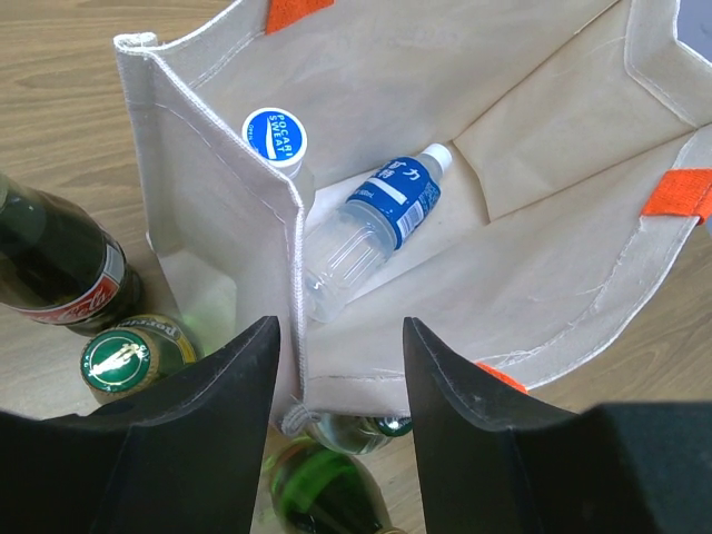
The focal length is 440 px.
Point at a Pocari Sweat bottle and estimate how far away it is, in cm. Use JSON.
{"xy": [372, 225], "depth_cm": 36.8}
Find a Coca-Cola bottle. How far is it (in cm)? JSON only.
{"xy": [68, 277], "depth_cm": 19.5}
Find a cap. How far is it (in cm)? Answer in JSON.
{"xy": [119, 361], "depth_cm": 17.3}
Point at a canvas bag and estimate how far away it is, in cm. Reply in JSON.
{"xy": [567, 106], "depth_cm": 31.8}
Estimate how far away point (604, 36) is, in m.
0.283
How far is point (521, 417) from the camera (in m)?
0.067
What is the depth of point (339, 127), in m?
0.338
